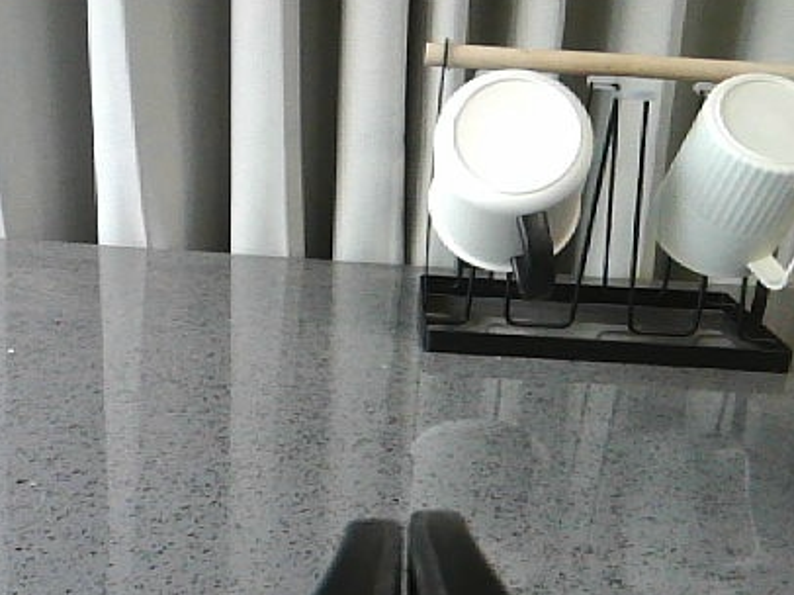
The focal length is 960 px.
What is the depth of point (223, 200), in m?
0.80
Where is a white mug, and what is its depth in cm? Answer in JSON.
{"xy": [759, 147], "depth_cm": 52.6}
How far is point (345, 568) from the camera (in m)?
0.10
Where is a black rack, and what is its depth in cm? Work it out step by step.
Pixel: (472, 312)
Edge pixels: (603, 362), (619, 90)
Size in the image = √((619 - 603)² + (362 - 90)²) = 272 px
Physical size ≈ 17.0 cm
Distance from the camera = focal length · physical size / size in the image = 960 · 17.0 / 272 = 60.0 cm
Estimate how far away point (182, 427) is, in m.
0.46
